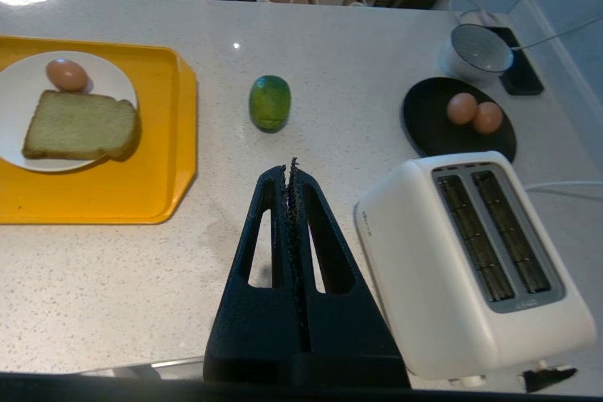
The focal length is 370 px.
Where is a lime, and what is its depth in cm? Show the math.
Pixel: (269, 102)
Edges: (269, 75), (269, 132)
Span in the image = 132 − 75 = 57 px
Physical span ≈ 8.2 cm
Depth = focal length × physical span / span in the image = 370 × 8.2 / 57 = 53.2 cm
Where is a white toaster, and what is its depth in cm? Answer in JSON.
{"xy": [470, 260], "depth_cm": 34.0}
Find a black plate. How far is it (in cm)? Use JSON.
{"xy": [431, 128], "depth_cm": 61.0}
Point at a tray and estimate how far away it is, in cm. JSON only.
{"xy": [56, 197], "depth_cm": 46.4}
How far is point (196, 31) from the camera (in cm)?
62.4
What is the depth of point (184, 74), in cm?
54.4
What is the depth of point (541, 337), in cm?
31.8
